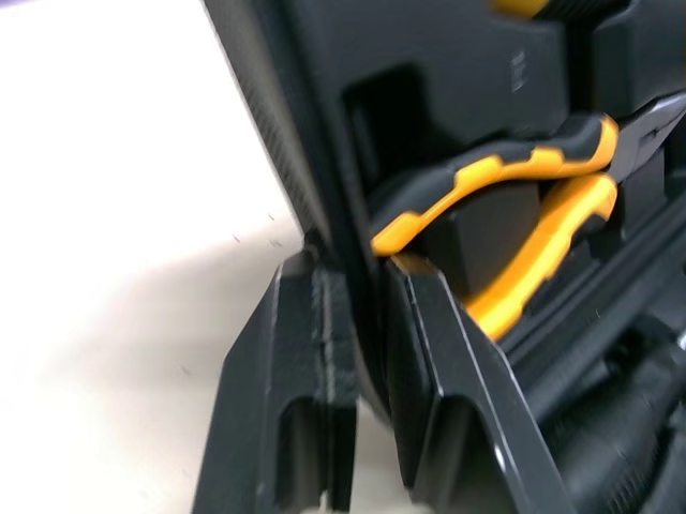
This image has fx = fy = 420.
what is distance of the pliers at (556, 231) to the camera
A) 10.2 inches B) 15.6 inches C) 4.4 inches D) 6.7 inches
C
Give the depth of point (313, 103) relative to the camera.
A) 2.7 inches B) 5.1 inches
A
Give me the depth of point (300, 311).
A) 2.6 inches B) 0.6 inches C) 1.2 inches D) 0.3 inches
A
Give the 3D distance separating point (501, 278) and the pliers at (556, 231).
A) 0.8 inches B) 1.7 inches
A
